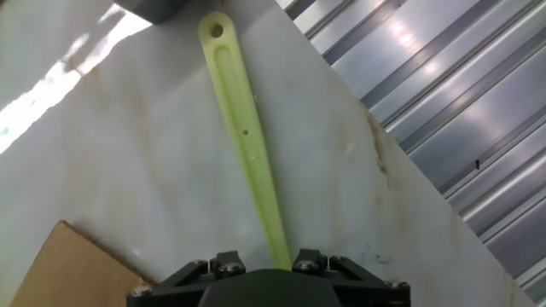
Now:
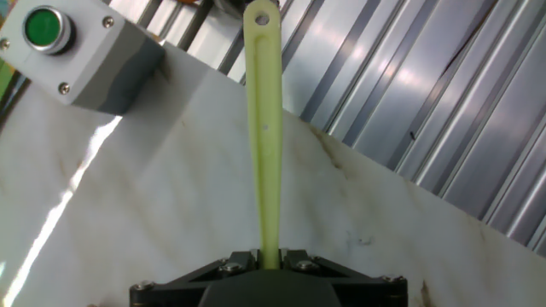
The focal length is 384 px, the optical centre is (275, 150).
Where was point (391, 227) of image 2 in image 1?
[416, 255]
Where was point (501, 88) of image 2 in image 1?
out of view
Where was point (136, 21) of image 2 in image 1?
out of view
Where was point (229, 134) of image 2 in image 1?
[273, 90]
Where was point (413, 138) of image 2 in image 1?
[477, 168]
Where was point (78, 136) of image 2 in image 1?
[99, 31]
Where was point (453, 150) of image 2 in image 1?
[519, 196]
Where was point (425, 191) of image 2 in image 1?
[469, 229]
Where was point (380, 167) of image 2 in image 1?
[429, 186]
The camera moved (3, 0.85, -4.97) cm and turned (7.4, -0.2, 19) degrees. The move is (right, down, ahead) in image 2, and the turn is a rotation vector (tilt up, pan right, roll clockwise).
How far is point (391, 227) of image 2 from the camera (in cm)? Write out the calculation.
Match in image 1: (416, 255)
Lens distortion: small
Without the rotation = (416, 255) rotated by (-7.4, 0.2, -19) degrees = (459, 255)
Disparity in x = 459 - 391 = 68 px
Pixels from centre = 459 - 275 = 184 px
Depth = (focal length · move right - pixels from centre · move ahead) / disparity = (384 · 3 - 184 · (-4.97)) / 68 = (1152 - (-914.48)) / 68 = 2066.48 / 68 = 30.4 cm
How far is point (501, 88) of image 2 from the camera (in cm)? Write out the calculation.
Match in image 1: out of view, so can't triangulate
Estimated depth ≈ 30.3 cm
